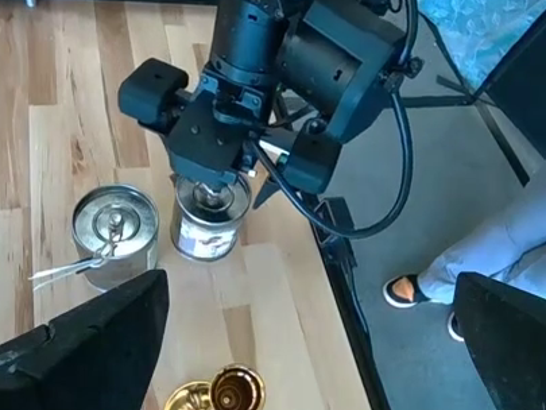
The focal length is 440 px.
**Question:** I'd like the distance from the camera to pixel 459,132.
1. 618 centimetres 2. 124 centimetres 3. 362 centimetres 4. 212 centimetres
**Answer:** 4.

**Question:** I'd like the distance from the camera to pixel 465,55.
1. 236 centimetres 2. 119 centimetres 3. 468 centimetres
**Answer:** 1.

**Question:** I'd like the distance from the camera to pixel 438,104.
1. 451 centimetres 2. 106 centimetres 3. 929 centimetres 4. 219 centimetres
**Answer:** 4.

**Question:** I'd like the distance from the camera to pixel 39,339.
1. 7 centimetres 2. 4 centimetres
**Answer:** 1.

